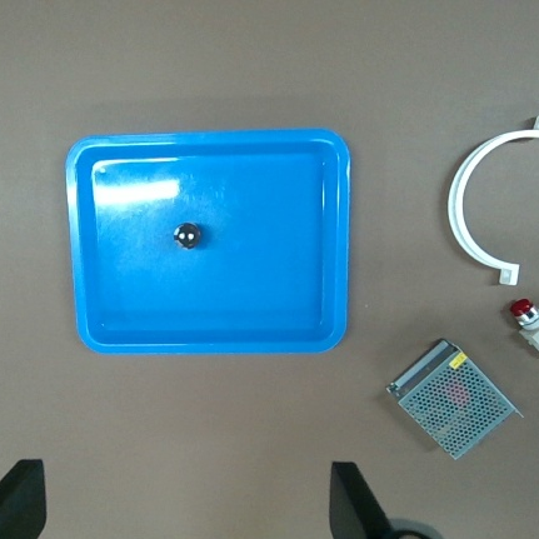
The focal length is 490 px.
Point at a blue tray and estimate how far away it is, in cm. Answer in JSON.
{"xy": [256, 200], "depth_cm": 59.7}
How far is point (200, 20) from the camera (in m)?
0.564
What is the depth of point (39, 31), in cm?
57.3
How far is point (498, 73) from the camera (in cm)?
56.0
